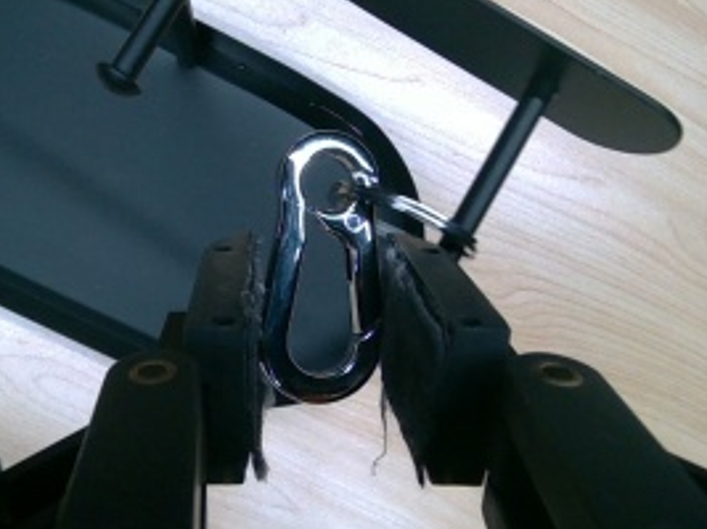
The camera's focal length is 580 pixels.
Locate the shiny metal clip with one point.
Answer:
(316, 289)
